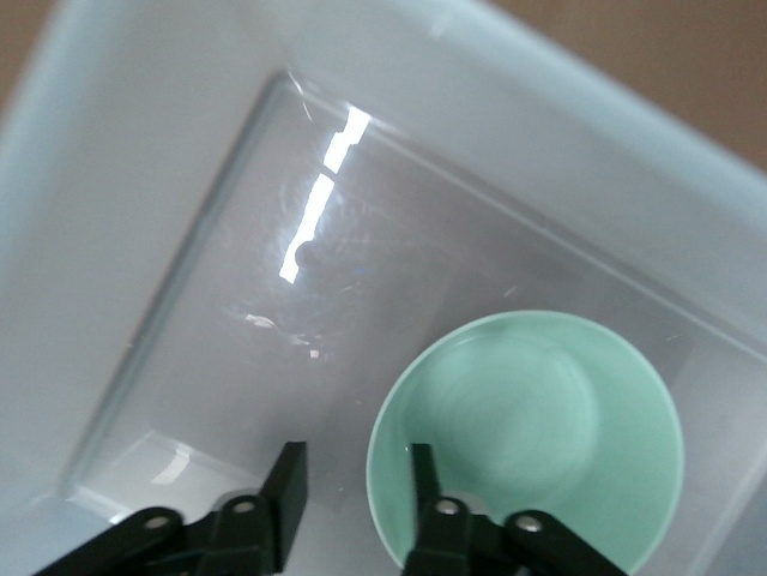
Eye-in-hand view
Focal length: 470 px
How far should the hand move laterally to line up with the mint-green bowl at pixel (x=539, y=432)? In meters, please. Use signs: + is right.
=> 0.080
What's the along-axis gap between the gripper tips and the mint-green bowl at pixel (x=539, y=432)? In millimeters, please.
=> 47
